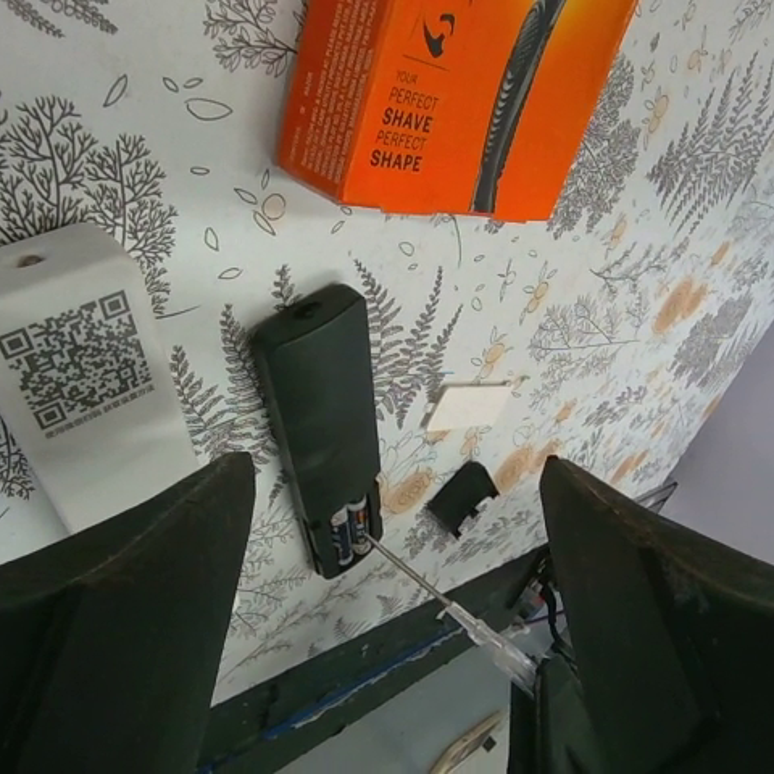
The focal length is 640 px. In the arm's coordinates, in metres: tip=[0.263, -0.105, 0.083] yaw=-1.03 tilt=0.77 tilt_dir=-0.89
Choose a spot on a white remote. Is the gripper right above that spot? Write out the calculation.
White remote: at (49, 315)
Where the gripper would land: (250, 347)
Error right in the image ≈ -0.046 m
Error up in the image ≈ 0.043 m
Image right, in the arm's axes = (cos(yaw), sin(yaw)) = (cos(-1.03), sin(-1.03)) = (0.515, -0.857)
Image up, in the arm's axes = (-sin(yaw), cos(yaw)) = (0.857, 0.515)
Move = error right × image right + error up × image up = -0.046 × (0.515, -0.857) + 0.043 × (0.857, 0.515) = (0.013, 0.062) m
Target = tip + move = (0.263, -0.105) + (0.013, 0.062) = (0.276, -0.043) m
Distance to move = √(0.013² + 0.062²) = 0.063 m
Lined up (within 0.02 m)? 0.063 ≥ 0.02, so no
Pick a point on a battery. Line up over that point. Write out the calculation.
Battery: at (339, 523)
Where the gripper would land: (250, 347)
Error right in the image ≈ 0.021 m
Error up in the image ≈ -0.107 m
Image right, in the arm's axes = (cos(yaw), sin(yaw)) = (cos(-1.03), sin(-1.03)) = (0.515, -0.857)
Image up, in the arm's axes = (-sin(yaw), cos(yaw)) = (0.857, 0.515)
Move = error right × image right + error up × image up = 0.021 × (0.515, -0.857) + (-0.107) × (0.857, 0.515) = (-0.081, -0.073) m
Target = tip + move = (0.263, -0.105) + (-0.081, -0.073) = (0.182, -0.178) m
Distance to move = √((-0.081)² + (-0.073)²) = 0.109 m
Already lined up (within 0.02 m)? 0.109 ≥ 0.02, so no
